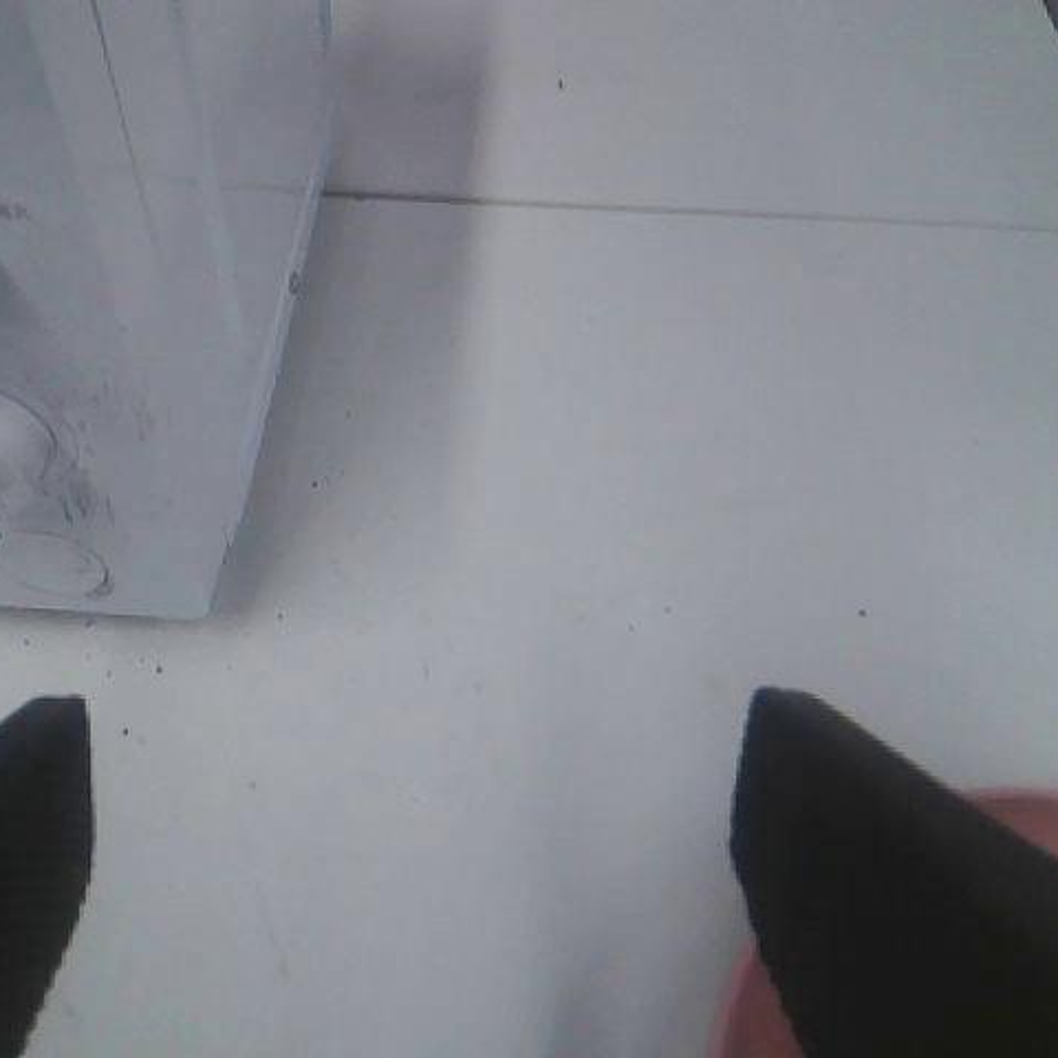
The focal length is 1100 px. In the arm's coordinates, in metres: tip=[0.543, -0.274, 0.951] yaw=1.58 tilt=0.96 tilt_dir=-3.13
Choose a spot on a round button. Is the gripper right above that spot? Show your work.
Round button: pixel (49, 563)
Spot straight below the gripper: (399, 1052)
Gap right in the image ≈ -0.110 m
Gap up in the image ≈ 0.136 m
Image right, in the arm's axes = (cos(yaw), sin(yaw)) = (cos(1.58), sin(1.58)) = (-0.009, 1.000)
Image up, in the arm's axes = (-sin(yaw), cos(yaw)) = (-1.000, -0.009)
Move = gap right × image right + gap up × image up = -0.110 × (-0.009, 1.000) + 0.136 × (-1.000, -0.009) = (-0.135, -0.111) m
New position = tip + move = (0.543, -0.274) + (-0.135, -0.111) = (0.408, -0.385) m
Distance to move = √((-0.135)² + (-0.111)²) = 0.175 m
Lined up (within 0.02 m)? 0.175 ≥ 0.02, so no
